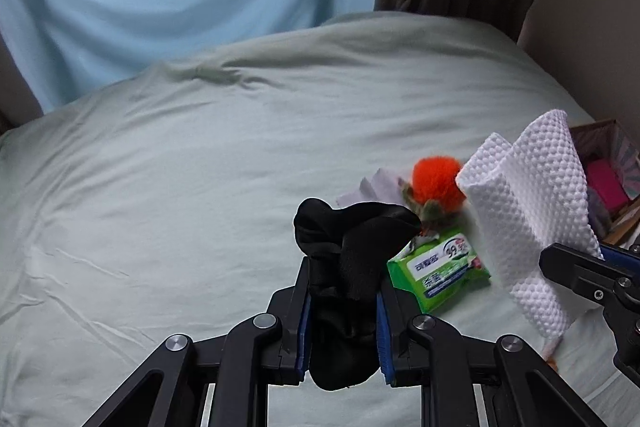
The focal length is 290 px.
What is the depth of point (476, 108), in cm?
46.1
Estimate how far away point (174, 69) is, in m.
0.469
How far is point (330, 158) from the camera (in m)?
0.379
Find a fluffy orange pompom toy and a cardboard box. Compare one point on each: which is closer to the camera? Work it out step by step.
Fluffy orange pompom toy: at (432, 182), depth ≈ 29.6 cm
Cardboard box: at (590, 147), depth ≈ 35.8 cm
Depths: 29.6 < 35.8
Closer: fluffy orange pompom toy
